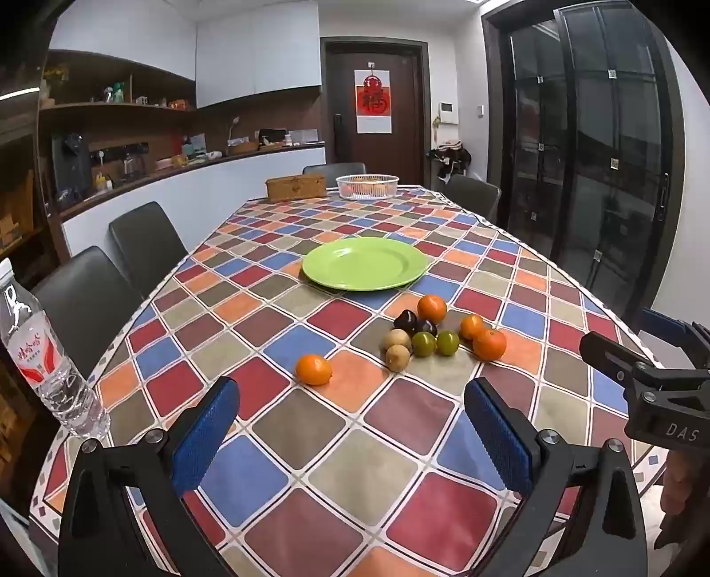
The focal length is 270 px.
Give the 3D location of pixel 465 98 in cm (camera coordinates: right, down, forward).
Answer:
(101.3, -181.6, 177.8)

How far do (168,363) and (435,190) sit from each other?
8.299 feet

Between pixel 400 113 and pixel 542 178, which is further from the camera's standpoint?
pixel 400 113

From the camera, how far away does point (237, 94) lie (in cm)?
151.6

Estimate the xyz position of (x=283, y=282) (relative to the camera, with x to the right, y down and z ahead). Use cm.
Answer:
(-12.1, -3.4, 46.8)

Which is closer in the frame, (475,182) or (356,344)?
(356,344)

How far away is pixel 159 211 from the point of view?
1.003m

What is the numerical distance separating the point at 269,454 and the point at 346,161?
2.611 metres

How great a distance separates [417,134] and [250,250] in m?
2.394

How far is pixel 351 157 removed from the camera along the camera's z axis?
2.346 m

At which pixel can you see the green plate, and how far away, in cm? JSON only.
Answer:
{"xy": [364, 263], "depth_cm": 50.6}

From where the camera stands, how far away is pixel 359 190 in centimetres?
101.2

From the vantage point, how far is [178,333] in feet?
1.158

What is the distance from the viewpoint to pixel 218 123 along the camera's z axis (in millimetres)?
1824

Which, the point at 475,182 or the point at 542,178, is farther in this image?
the point at 542,178

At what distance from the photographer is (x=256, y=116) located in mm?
1858

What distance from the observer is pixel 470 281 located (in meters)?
0.444

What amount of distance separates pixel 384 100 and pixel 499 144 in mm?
1169

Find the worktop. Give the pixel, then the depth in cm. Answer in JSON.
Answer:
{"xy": [311, 444], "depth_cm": 21.6}
